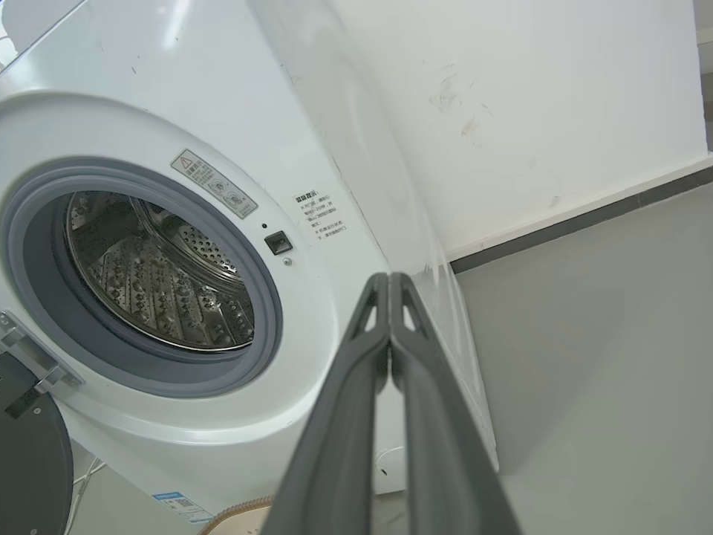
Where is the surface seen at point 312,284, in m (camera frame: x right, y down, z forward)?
(-0.048, 0.018, 0.409)

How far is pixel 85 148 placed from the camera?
36.0 cm

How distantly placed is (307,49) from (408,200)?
0.329 m

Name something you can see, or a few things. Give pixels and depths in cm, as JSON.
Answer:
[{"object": "wall", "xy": [544, 111], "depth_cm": 82.0}]

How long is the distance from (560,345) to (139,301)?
83.9cm

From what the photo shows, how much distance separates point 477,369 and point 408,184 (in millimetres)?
401

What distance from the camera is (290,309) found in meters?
0.435

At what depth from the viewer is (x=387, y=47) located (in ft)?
2.655

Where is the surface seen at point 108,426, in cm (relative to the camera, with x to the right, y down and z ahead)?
(-37.2, 23.9, 57.0)

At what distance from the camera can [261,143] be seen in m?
0.317

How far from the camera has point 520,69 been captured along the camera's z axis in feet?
2.582

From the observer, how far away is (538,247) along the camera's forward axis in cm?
98.3

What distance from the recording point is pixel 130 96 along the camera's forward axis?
312 mm

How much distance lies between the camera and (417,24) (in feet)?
2.546

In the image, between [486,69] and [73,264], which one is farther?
[486,69]

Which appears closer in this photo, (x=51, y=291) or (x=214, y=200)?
(x=214, y=200)

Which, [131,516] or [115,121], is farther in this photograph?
[131,516]

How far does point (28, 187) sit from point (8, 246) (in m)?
0.095
